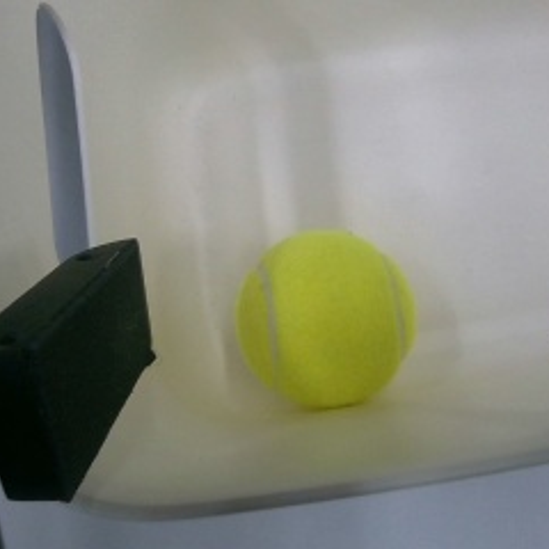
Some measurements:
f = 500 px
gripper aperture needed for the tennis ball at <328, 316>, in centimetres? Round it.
Roughly 6 cm.

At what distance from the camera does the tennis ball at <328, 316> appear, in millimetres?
I'd say 170 mm.

